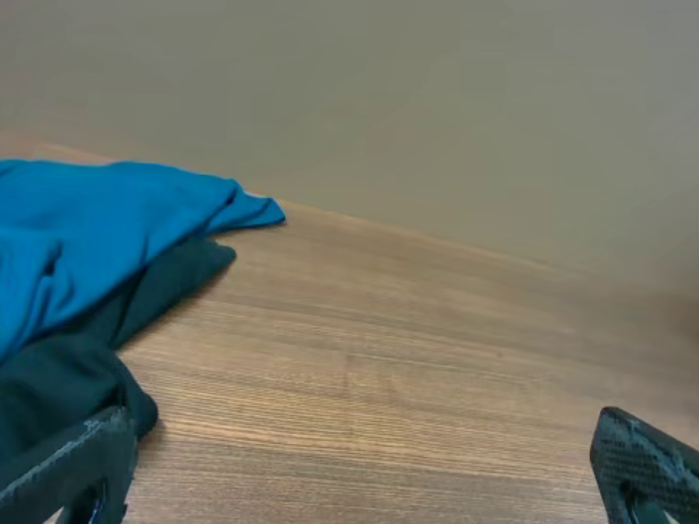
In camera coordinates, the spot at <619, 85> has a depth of fifty-seven centimetres.
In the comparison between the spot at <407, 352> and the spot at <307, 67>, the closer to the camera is the spot at <407, 352>.
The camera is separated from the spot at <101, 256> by thirty-six centimetres.
